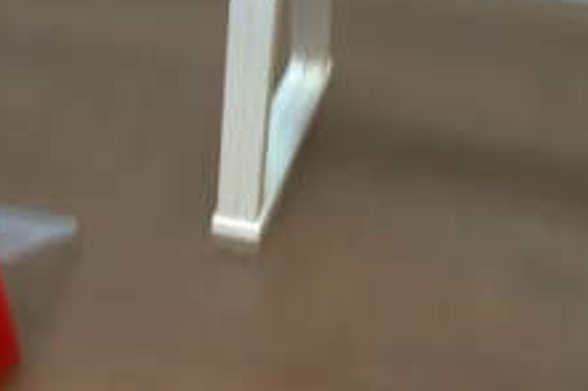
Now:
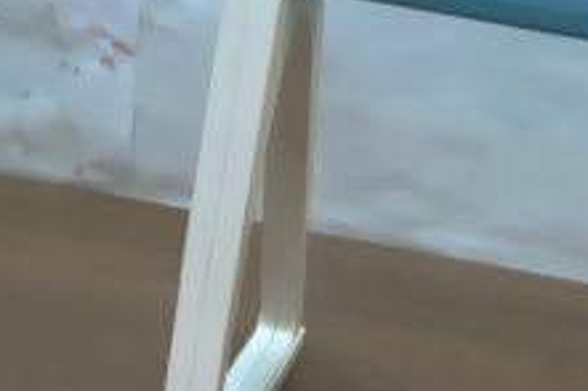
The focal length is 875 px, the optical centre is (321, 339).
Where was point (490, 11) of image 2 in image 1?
out of view
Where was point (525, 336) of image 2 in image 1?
[534, 57]
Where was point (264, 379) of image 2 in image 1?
[301, 109]
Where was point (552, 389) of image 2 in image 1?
[554, 108]
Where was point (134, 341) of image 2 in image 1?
[184, 84]
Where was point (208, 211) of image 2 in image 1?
out of view
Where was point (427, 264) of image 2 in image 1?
out of view
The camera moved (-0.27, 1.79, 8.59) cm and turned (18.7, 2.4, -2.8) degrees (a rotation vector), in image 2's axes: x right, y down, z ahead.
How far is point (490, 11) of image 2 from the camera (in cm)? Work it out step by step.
Match in image 1: out of view, so can't triangulate
Depth by eye ≈ 28.4 cm
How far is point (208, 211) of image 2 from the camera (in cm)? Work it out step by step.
Match in image 1: out of view, so can't triangulate
Depth by eye ≈ 31.9 cm
